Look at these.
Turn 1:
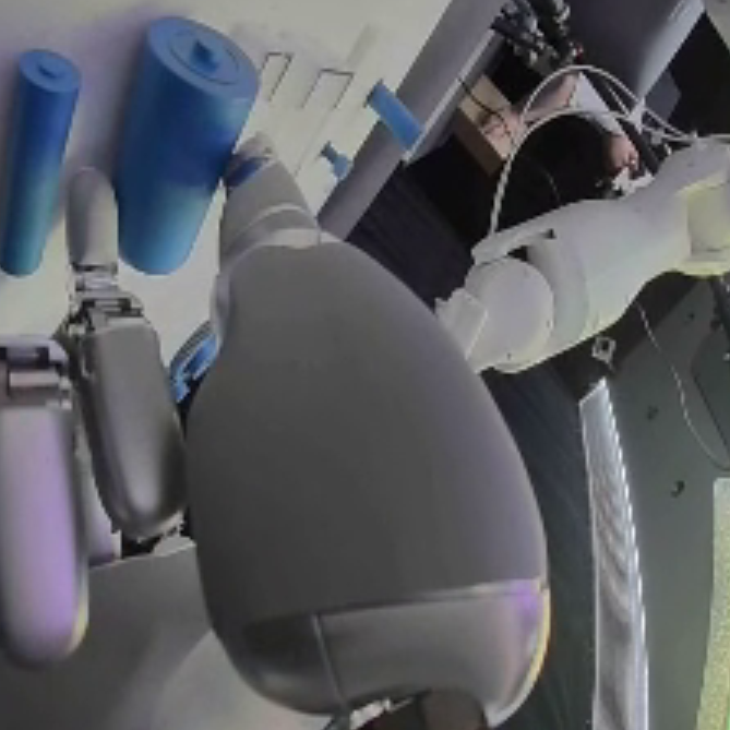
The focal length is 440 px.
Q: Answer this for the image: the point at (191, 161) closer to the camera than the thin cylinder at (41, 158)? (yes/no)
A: no
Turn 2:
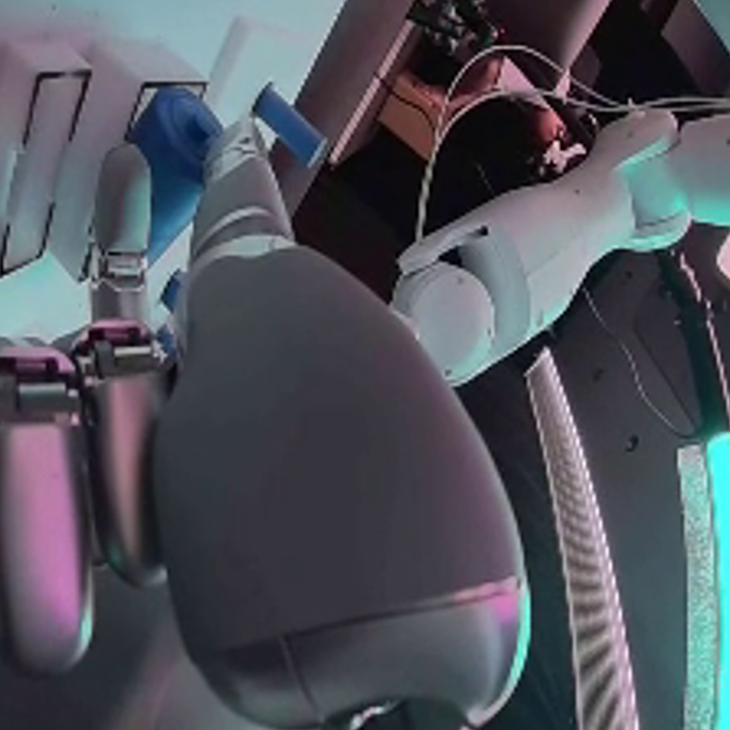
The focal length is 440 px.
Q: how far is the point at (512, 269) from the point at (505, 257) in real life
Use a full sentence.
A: From the point at (505, 257) to the point at (512, 269) it is 1.1 cm.
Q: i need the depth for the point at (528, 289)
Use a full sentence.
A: The camera sees the point at (528, 289) at a depth of 38.7 cm.
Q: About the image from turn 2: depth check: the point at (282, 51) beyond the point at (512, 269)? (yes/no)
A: no
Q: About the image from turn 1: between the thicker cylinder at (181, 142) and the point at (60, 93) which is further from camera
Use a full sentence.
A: Of the pair the thicker cylinder at (181, 142) and the point at (60, 93), the one farther out is the thicker cylinder at (181, 142).
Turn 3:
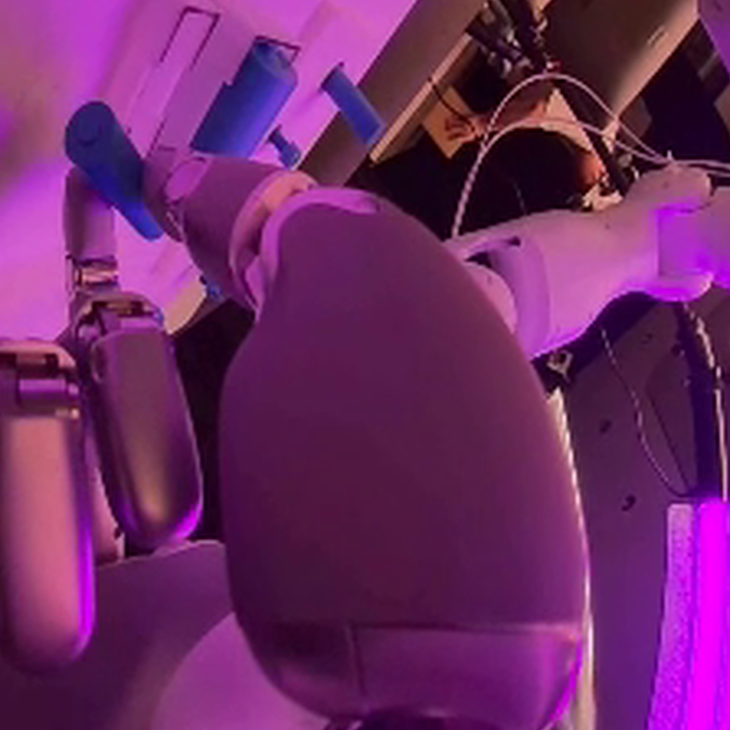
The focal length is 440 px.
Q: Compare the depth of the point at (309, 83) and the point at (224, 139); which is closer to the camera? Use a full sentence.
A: Of the point at (309, 83) and the point at (224, 139), nearest the camera position is the point at (224, 139).
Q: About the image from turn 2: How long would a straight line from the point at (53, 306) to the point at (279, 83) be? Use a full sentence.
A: The Euclidean distance from the point at (53, 306) to the point at (279, 83) measures 16.8 cm.
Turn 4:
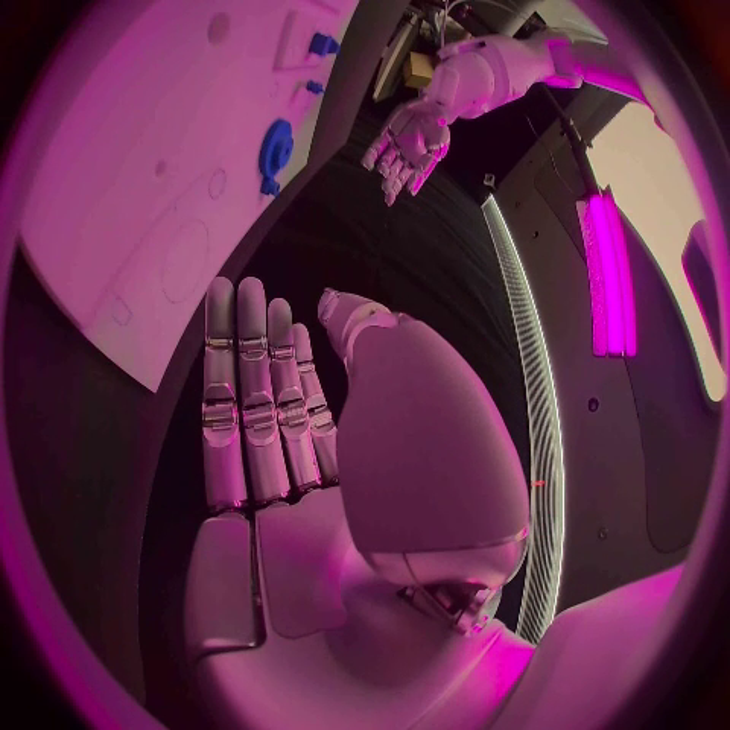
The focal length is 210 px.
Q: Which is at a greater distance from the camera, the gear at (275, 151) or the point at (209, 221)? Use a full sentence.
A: Of the pair the gear at (275, 151) and the point at (209, 221), the one farther out is the gear at (275, 151).
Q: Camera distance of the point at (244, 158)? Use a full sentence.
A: Relative to the camera, the point at (244, 158) sits at a depth of 14.5 cm.
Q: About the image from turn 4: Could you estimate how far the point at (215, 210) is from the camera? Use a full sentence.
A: The distance from the camera to the point at (215, 210) is 14.3 cm.
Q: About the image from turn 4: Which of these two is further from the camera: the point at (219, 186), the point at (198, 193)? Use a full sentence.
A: Of the point at (219, 186) and the point at (198, 193), the camera is farther from the point at (219, 186).
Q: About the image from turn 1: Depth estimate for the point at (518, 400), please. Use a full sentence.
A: The camera is separated from the point at (518, 400) by 235.8 cm.
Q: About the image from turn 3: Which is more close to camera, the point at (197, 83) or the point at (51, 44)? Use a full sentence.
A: Between the point at (197, 83) and the point at (51, 44), the one closer to the camera is the point at (51, 44).
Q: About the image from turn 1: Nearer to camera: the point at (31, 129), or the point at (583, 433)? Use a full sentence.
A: Checking the point at (31, 129) against the point at (583, 433), the one with less depth is the point at (31, 129).
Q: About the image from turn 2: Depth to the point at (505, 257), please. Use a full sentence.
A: Relative to the camera, the point at (505, 257) sits at a depth of 38.9 cm.
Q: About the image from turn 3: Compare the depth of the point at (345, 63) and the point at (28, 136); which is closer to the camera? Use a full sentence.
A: Of the point at (345, 63) and the point at (28, 136), the shallower in depth is the point at (28, 136).
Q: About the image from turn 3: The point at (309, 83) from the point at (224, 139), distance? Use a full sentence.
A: The distance of the point at (309, 83) from the point at (224, 139) is about 10.6 cm.
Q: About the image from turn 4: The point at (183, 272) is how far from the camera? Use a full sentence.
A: The picture puts the point at (183, 272) at a depth of 13.5 cm.
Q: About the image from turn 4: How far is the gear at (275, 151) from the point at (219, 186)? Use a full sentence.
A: In the real scene, the gear at (275, 151) and the point at (219, 186) are separated by 8.5 cm, point to point.
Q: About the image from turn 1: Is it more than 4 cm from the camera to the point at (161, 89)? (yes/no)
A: yes
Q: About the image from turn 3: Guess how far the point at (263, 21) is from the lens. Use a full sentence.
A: Measured from the camera, the point at (263, 21) is 13.4 cm away.
